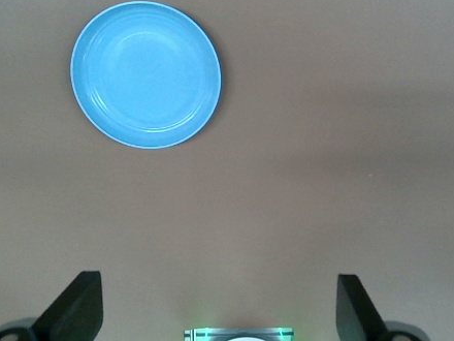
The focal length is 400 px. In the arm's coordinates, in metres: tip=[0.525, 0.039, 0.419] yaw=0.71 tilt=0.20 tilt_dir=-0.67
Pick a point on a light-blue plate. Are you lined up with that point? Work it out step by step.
Light-blue plate: at (144, 64)
Where the gripper would land: (226, 87)
Offset right in the picture ≈ -0.110 m
Offset up in the picture ≈ 0.036 m
Picture right, in the arm's axes = (cos(yaw), sin(yaw)) = (cos(0.71), sin(0.71)) = (0.758, 0.652)
Picture up, in the arm's axes = (-sin(yaw), cos(yaw)) = (-0.652, 0.758)
Move = offset right × picture right + offset up × picture up = -0.110 × (0.758, 0.652) + 0.036 × (-0.652, 0.758) = (-0.107, -0.044) m
New position = tip + move = (0.525, 0.039) + (-0.107, -0.044) = (0.418, -0.005) m
Distance to move = √((-0.107)² + (-0.044)²) = 0.116 m
Lined up (within 0.02 m)? 0.116 ≥ 0.02, so no
